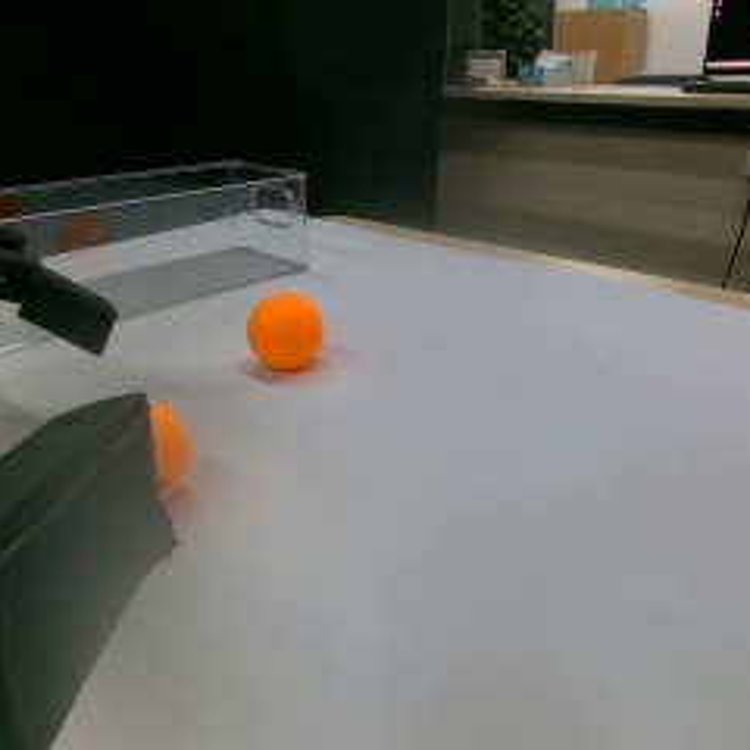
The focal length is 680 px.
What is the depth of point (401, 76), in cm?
104.6
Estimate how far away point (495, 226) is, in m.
1.856
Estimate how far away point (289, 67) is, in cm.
90.7
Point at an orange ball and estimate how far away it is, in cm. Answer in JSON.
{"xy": [285, 332], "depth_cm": 34.2}
